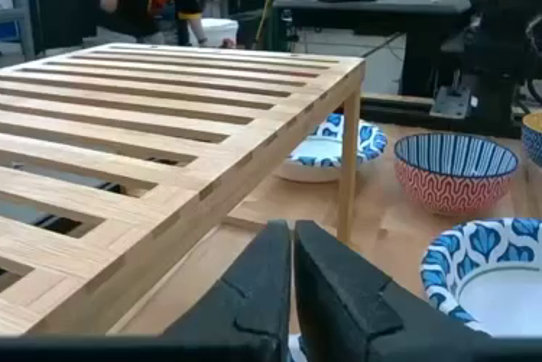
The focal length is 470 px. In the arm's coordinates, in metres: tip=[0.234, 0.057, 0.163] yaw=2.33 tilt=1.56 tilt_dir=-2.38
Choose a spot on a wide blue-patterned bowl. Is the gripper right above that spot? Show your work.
Wide blue-patterned bowl: at (531, 277)
Spot straight below the gripper: (289, 284)
Offset right in the picture ≈ 0.208 m
Offset up in the picture ≈ 0.211 m
Picture right, in the arm's axes = (cos(yaw), sin(yaw)) = (cos(2.33), sin(2.33)) = (-0.688, 0.725)
Picture up, in the arm's axes = (-sin(yaw), cos(yaw)) = (-0.725, -0.688)
Move = offset right · picture right + offset up · picture up = 0.208 · (-0.688, 0.725) + 0.211 · (-0.725, -0.688) = (-0.296, 0.006) m
New position = tip + move = (0.234, 0.057) + (-0.296, 0.006) = (-0.062, 0.063) m
Distance to move = √((-0.296)² + 0.006²) = 0.296 m
Lined up (within 0.02 m)? 0.296 ≥ 0.02, so no
